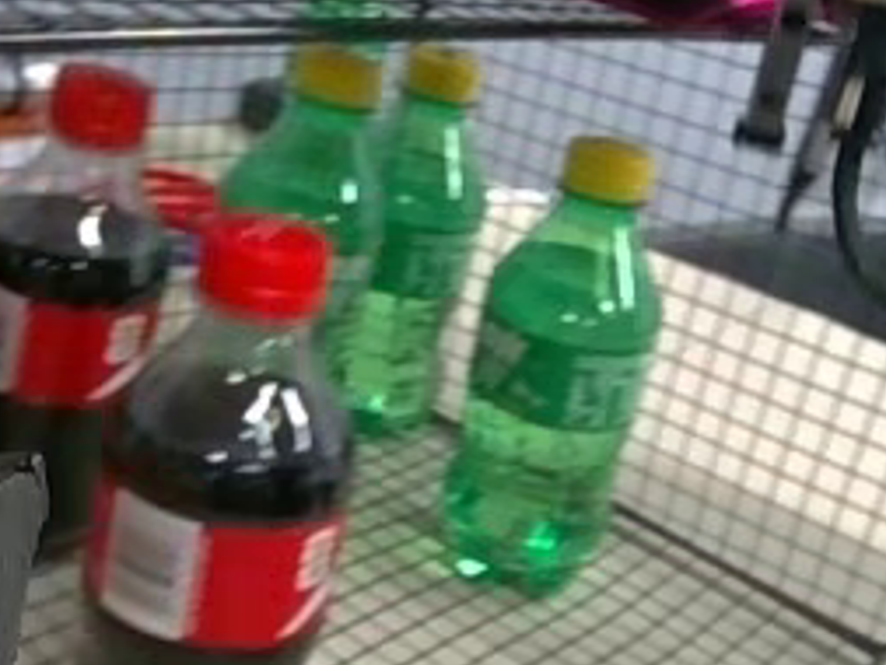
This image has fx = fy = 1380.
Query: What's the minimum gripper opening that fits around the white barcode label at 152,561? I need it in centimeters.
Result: approx. 2.1 centimetres
